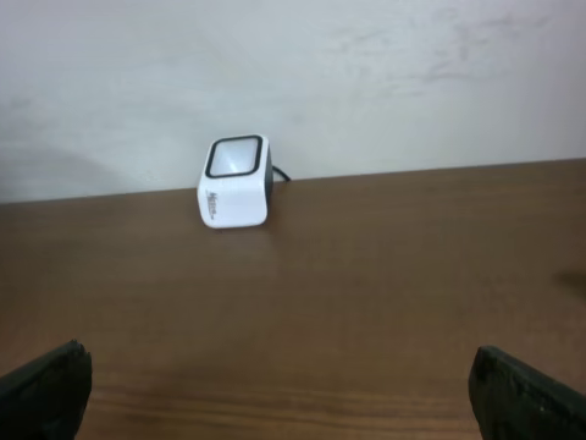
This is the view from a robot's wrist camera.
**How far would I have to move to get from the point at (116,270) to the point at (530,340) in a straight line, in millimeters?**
431 mm.

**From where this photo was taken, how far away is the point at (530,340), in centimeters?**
30.8 cm.

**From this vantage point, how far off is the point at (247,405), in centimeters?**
28.9 cm.

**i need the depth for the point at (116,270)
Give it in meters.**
0.474 m.

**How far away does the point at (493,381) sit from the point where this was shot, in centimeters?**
8.6 cm.

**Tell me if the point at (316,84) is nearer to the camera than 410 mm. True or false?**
False.

